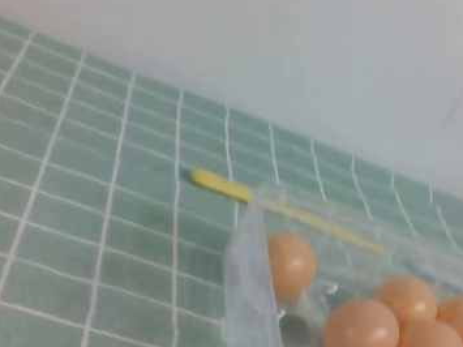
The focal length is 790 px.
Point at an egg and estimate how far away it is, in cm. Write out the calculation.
Position in the image: (363, 330)
Edges: (322, 335), (398, 335)
Apparent size = 398 - 322 = 76 px
Actual size: about 4.6 cm
Depth = focal length * actual size / apparent size = 790 * 4.6 / 76 = 47.8 cm
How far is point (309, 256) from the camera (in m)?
0.526
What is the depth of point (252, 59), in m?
0.820
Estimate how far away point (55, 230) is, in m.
0.526
